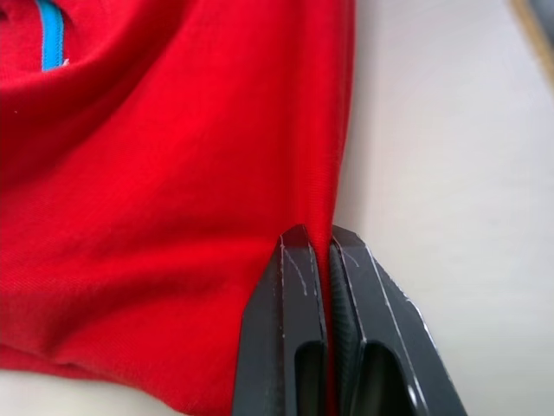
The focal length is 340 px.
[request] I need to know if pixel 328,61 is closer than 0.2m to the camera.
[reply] yes
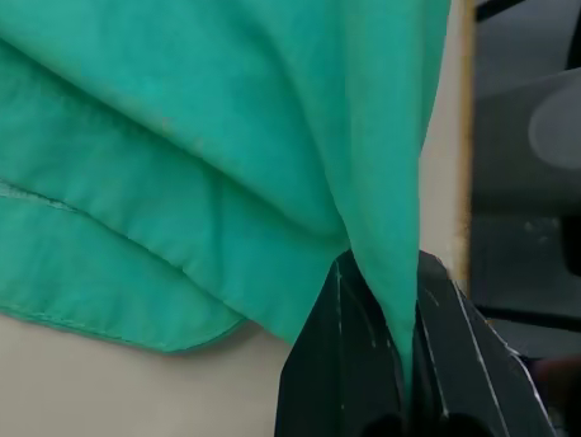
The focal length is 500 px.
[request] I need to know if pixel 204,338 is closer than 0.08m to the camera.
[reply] no
